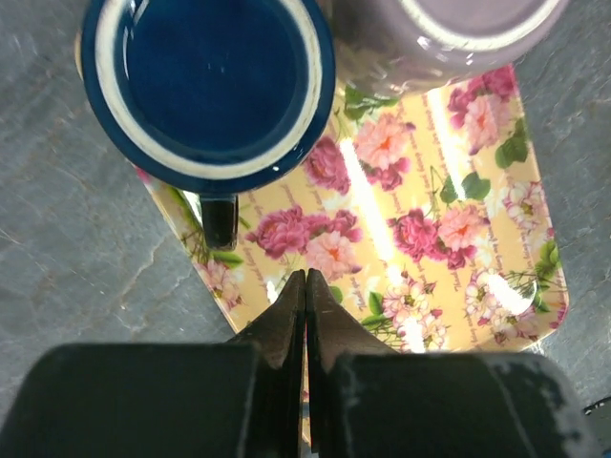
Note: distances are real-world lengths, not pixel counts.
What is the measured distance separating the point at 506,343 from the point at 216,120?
26.0cm

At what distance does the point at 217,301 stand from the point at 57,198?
101 mm

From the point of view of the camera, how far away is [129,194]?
20.4 cm

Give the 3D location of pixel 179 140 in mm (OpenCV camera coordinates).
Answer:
(-42, -29, 121)

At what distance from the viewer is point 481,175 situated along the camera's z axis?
0.241m

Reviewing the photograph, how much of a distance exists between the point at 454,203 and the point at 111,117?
0.201m

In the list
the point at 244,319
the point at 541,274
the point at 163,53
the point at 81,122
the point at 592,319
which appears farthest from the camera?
the point at 592,319

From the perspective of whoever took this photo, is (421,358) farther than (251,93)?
No

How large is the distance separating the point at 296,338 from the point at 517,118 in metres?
0.213

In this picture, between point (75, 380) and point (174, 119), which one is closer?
point (75, 380)

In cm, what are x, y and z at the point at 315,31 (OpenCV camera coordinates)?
(0.1, -6.4, 11.9)

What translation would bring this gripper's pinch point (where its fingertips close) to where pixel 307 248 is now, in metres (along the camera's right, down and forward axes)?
(0.000, -0.008, 0.079)

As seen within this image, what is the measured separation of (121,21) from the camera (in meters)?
0.108

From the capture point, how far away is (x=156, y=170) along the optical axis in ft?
0.404

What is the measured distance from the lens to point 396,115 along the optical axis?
219 mm

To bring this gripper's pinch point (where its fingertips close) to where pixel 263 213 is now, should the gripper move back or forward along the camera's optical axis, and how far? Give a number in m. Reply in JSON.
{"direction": "forward", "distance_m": 0.068}

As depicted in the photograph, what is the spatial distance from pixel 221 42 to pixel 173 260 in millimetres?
140

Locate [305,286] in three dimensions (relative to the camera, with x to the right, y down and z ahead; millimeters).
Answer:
(-2, 18, 123)

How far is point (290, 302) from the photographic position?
10.5 centimetres

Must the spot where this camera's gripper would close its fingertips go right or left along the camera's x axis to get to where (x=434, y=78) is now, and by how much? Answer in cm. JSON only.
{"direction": "right", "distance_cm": 5.3}

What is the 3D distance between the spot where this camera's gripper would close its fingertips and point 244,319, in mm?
92

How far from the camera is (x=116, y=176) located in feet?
0.659

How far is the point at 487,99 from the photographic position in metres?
0.230

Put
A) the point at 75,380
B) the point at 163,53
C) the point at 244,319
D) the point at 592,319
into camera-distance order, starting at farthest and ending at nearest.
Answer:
the point at 592,319 > the point at 244,319 > the point at 163,53 > the point at 75,380

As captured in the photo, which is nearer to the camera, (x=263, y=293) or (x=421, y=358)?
(x=421, y=358)

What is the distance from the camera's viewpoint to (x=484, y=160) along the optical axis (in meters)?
0.239

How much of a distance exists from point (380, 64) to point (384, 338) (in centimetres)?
17.6
